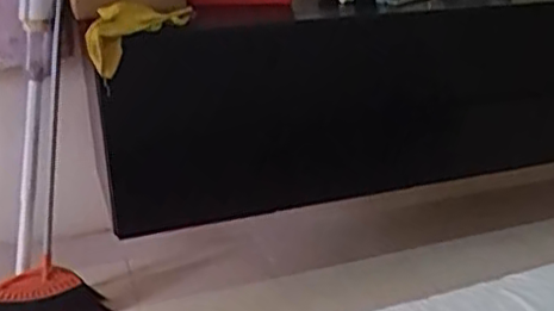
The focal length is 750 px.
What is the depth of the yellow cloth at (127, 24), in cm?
157.5
